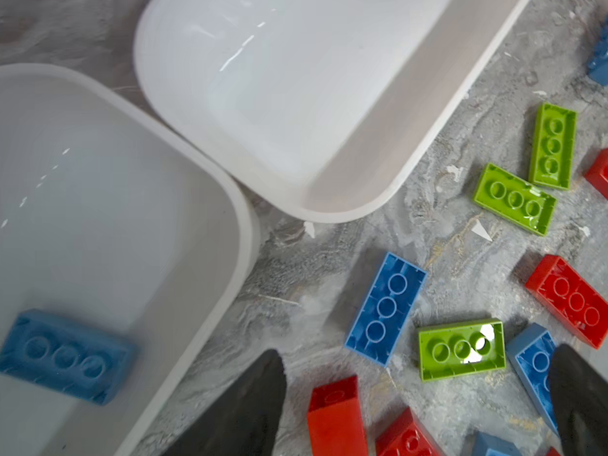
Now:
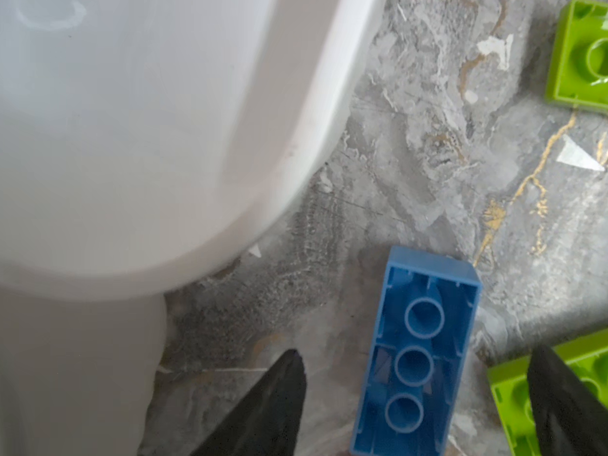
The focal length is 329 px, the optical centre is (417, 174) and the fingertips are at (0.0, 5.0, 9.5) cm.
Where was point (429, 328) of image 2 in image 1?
[398, 289]
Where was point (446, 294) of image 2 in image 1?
[409, 275]
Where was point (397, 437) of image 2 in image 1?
[368, 344]
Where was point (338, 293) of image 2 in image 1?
[349, 269]
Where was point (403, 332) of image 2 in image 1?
[385, 290]
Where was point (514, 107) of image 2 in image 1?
[457, 199]
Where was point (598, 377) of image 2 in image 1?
[471, 342]
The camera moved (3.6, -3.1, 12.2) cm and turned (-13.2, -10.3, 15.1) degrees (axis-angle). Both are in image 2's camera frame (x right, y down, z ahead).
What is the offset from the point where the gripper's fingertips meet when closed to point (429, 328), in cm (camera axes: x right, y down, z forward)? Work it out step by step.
Match in image 1: (398, 289)
Lens distortion: small
Without the rotation = (398, 289) rotated by (13.2, 10.3, -15.1) degrees = (476, 204)
Shift in y = 204 - 328 = -124 px
Pixels from centre = 204 - 174 = 30 px
Depth = (focal length × move down - pixels from centre × move ahead) / shift = (329 × (-3.1) - 30 × 12.2) / (-124) = (-1019.9 - 366) / (-124) = -1385.9 / (-124) = 11.2 cm
Right of the camera ≈ 0.4 cm
Down from the camera ≈ 4.9 cm
From the fingertips = (right, down, depth) - fingertips = (0.4, 4.9, 11.2) - (0.0, 5.0, 9.5) = (0.4, -0.1, 1.7) cm
Between the fingers? no
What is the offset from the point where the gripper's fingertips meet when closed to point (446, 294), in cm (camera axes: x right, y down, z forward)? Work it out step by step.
Match in image 1: (409, 275)
Lens distortion: small
Without the rotation = (409, 275) rotated by (13.2, 10.3, -15.1) degrees = (484, 189)
Shift in y = 189 - 294 = -105 px
Pixels from centre = 189 - 174 = 15 px
Depth = (focal length × move down - pixels from centre × move ahead) / shift = (329 × (-3.1) - 15 × 12.2) / (-105) = (-1019.9 - 183) / (-105) = -1202.9 / (-105) = 11.5 cm
Right of the camera ≈ 1.0 cm
Down from the camera ≈ 3.9 cm
From the fingertips = (right, down, depth) - fingertips = (1.0, 3.9, 11.5) - (0.0, 5.0, 9.5) = (1.0, -1.1, 2.0) cm
Between the fingers? no
